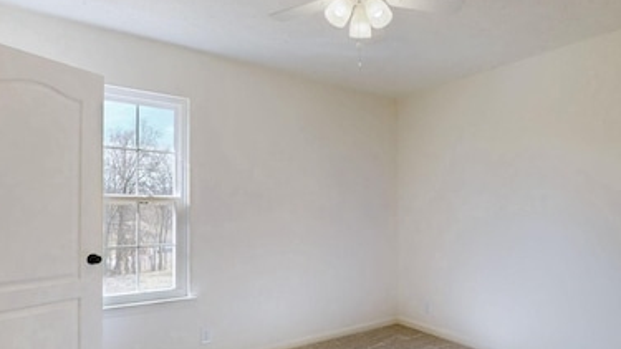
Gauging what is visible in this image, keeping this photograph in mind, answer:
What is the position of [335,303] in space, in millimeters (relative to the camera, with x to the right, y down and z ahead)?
(246, 1211, 4178)

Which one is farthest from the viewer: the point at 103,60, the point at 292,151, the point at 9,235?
the point at 292,151

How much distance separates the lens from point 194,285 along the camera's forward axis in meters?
3.51

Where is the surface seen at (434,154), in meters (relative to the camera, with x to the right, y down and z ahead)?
(1.19, -0.19, 4.22)

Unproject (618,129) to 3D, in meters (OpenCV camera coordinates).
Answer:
(2.02, -0.30, 2.73)

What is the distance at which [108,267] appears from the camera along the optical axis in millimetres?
3295

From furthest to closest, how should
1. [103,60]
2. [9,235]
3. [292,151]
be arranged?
[292,151] → [103,60] → [9,235]

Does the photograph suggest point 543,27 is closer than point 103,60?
Yes

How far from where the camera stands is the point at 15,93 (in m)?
2.67

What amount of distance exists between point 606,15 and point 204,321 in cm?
345

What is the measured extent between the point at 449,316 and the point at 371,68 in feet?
7.54

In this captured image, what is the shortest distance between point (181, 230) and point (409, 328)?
2317 mm

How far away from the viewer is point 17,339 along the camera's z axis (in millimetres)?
2558

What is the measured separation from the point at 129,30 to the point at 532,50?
2.80 meters

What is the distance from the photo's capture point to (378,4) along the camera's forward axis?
216 cm

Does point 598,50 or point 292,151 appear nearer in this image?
point 598,50

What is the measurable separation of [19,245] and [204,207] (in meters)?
1.22

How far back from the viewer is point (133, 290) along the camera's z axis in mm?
3365

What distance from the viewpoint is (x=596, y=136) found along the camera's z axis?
2.86 meters

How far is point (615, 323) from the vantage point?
2.66m

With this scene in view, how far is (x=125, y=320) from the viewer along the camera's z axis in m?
3.26

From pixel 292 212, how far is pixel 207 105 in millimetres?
1102
